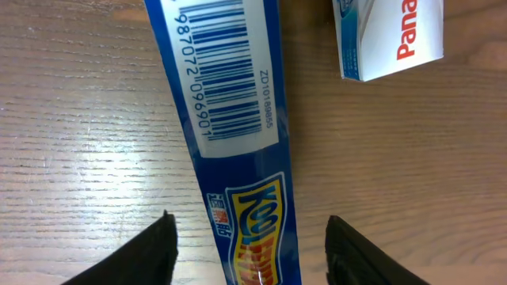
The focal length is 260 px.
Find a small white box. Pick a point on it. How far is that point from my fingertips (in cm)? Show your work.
Where the fingertips would meet: pixel (250, 235), depth ≈ 9.5 cm
Small white box: pixel (390, 30), depth ≈ 12.5 cm
Ahead = object depth − fingertip depth = 12.5 − 9.5 = 3.0 cm
Right of the fingertips ≈ 6.8 cm
Down from the fingertips ≈ -8.9 cm
Distance = √(ahead² + right² + down²) = √(3.0² + 6.8² + (-8.9)²) = 11.6 cm
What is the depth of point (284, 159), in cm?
9.0
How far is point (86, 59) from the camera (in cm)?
13.7
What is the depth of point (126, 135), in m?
0.15
